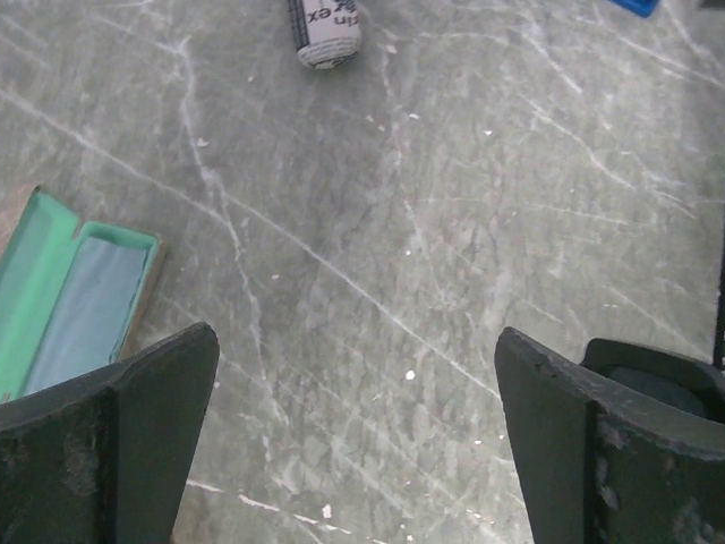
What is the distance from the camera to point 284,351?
1.236ft

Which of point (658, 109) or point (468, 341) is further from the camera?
point (658, 109)

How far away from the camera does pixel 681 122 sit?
433mm

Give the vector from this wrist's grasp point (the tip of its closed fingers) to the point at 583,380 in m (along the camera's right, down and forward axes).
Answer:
(0.047, 0.003, -0.052)

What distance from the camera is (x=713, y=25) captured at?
0.47 meters

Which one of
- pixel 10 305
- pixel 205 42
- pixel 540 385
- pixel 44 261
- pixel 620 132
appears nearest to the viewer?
pixel 540 385

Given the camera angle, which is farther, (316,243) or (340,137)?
(340,137)

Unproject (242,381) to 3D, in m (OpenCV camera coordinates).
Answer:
(-0.090, 0.083, 0.371)

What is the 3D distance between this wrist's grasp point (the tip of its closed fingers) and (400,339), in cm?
23.4

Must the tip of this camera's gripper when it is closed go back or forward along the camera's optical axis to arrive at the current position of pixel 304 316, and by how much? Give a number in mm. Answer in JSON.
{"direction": "forward", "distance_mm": 236}

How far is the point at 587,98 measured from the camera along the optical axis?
1.449 ft

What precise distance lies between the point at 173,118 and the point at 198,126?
0.03 metres

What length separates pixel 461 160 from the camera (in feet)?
1.39

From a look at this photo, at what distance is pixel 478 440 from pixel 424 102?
11.47 inches

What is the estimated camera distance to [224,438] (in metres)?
0.36

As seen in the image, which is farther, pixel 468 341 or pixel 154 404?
pixel 468 341

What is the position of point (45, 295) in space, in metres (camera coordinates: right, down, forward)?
(-0.238, 0.017, 0.370)

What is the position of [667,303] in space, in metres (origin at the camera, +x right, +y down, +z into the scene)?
(0.245, 0.025, 0.384)

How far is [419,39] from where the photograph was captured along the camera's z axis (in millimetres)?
463

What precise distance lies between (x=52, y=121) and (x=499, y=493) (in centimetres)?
48.4

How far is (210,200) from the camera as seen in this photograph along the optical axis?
415 mm

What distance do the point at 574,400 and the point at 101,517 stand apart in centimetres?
8.8

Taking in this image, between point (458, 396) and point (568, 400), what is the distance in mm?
284

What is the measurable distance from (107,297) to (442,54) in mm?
361

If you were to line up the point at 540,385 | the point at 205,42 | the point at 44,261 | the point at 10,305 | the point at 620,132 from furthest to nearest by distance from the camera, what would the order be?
the point at 205,42, the point at 620,132, the point at 44,261, the point at 10,305, the point at 540,385

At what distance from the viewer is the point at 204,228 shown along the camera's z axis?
0.41 meters

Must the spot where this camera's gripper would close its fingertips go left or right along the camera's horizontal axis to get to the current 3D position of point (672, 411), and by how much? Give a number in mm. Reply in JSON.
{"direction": "right", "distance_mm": 56}
